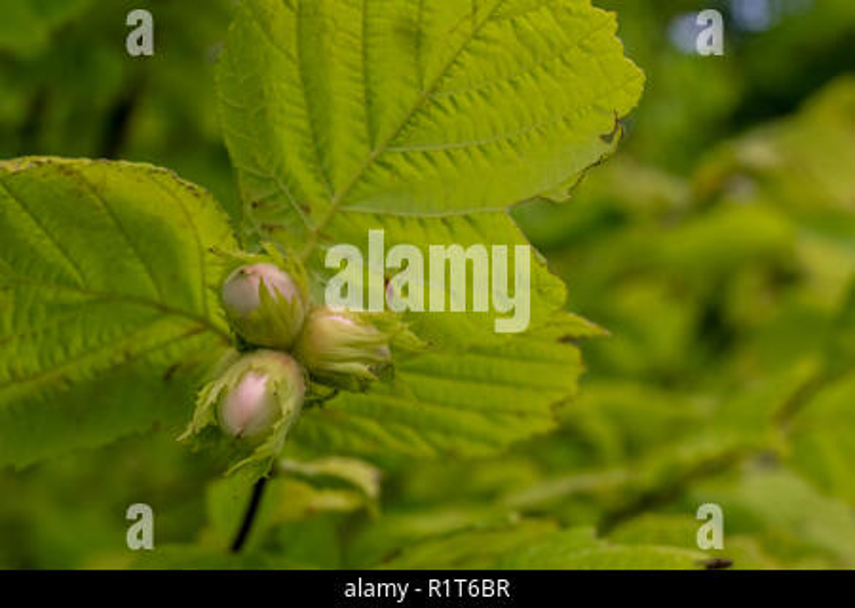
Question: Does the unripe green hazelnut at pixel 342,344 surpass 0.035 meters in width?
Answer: Nope.

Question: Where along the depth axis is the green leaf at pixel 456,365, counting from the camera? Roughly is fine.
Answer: 0.37 meters, roughly.

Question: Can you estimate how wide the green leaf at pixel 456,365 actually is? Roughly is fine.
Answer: Maybe 0.07 meters.

